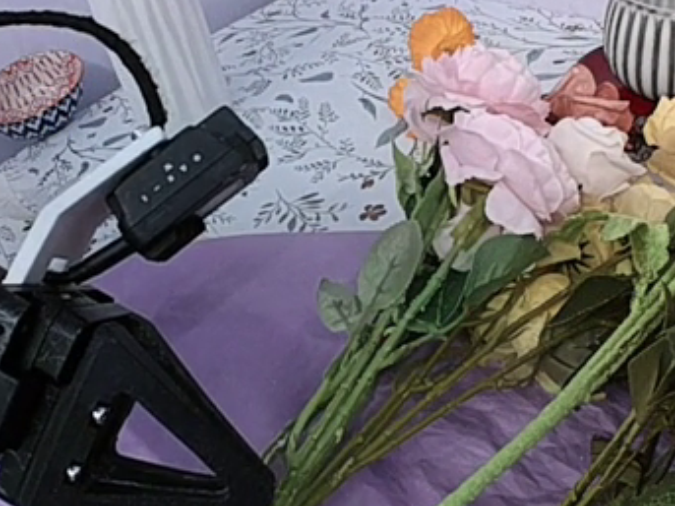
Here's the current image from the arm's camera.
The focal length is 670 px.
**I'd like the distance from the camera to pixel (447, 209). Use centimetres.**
About 28.3 cm

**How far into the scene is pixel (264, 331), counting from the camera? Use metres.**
About 0.347 m

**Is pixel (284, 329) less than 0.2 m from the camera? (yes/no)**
No

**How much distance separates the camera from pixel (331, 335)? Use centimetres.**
About 33.7 cm

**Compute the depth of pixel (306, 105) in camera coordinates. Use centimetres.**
About 53.9 cm

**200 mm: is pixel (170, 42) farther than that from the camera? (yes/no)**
Yes

